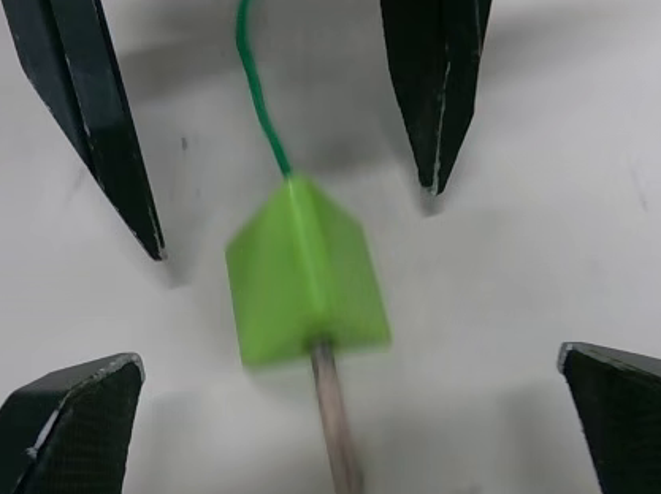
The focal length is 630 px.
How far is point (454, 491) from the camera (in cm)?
12.3
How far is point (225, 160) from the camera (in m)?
0.150
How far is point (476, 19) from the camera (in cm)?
11.8
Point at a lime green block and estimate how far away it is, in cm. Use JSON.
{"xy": [298, 260], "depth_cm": 11.4}
